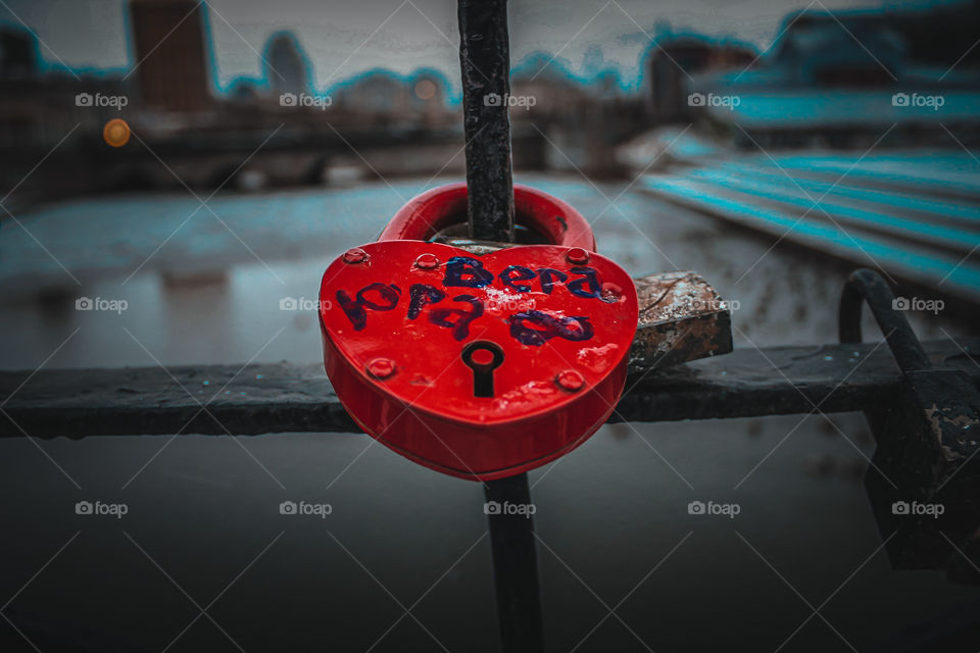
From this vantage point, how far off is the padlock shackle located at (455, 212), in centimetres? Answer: 17.4 cm.
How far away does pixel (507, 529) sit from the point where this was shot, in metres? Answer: 0.158 m.
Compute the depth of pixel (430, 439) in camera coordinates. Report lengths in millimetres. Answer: 121 mm.
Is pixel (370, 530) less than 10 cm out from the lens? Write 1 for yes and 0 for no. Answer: 0
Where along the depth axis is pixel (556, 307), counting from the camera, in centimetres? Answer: 13.6 cm.
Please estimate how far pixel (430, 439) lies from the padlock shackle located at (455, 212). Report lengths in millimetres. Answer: 71 mm.
